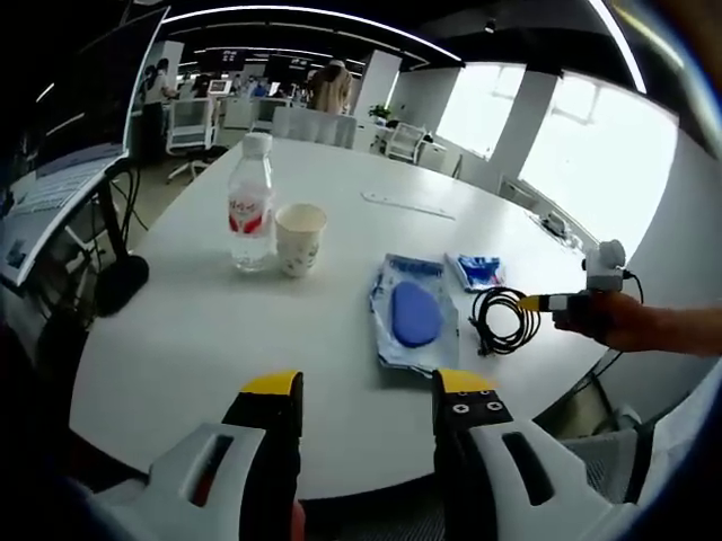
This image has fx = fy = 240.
Along the camera's viewing axis, the standing person at <327, 88> is 81.1 in out.
Seen from the camera, the surface at <394, 454> lies at a depth of 6.6 in.
Of the surface at <182, 365> and the surface at <404, 69>, the one with the larger depth is the surface at <404, 69>.
The surface at <554, 233> sits 50.1 in from the camera.
The distance of the surface at <339, 122> from the standing person at <327, 88> is about 65.6 in.
Along the camera's viewing axis, the surface at <492, 405> is 2.9 in out.
The distance between the lens and the surface at <339, 122> is 40.3 in.
